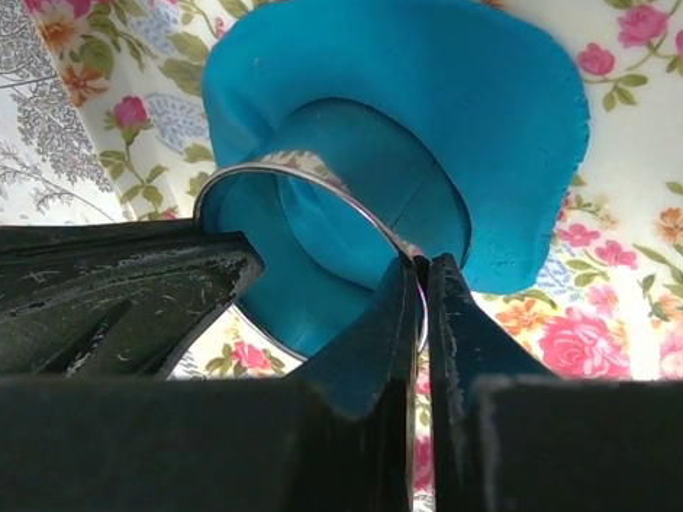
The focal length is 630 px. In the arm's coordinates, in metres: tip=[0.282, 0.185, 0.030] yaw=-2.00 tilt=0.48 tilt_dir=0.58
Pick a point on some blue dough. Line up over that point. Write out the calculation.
Blue dough: pixel (454, 76)
Spot straight below the gripper: (449, 229)
Error right in the image ≈ -0.003 m
Error up in the image ≈ 0.039 m
Image right, in the arm's axes = (cos(yaw), sin(yaw)) = (cos(-2.00), sin(-2.00)) = (-0.416, -0.909)
Image up, in the arm's axes = (-sin(yaw), cos(yaw)) = (0.909, -0.416)
Move = error right · image right + error up · image up = -0.003 · (-0.416, -0.909) + 0.039 · (0.909, -0.416) = (0.037, -0.013) m
Target = tip + move = (0.282, 0.185) + (0.037, -0.013) = (0.319, 0.172) m
Distance to move = √(0.037² + (-0.013)²) = 0.039 m
Lined up before moving (within 0.02 m)? 0.039 ≥ 0.02, so no
